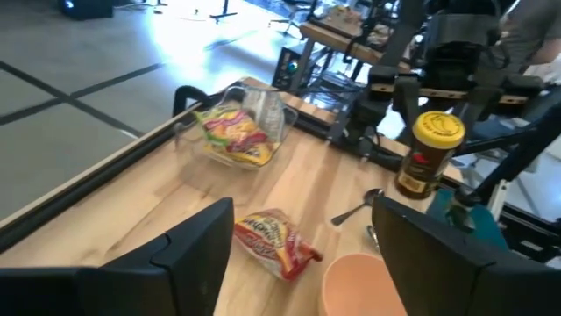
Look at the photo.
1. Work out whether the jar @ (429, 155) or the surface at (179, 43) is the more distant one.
The surface at (179, 43) is further.
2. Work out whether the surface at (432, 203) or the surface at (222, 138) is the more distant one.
The surface at (432, 203) is further.
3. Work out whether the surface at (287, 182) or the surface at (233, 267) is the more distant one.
The surface at (287, 182) is further.
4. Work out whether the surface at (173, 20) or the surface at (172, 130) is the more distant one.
The surface at (173, 20) is further.
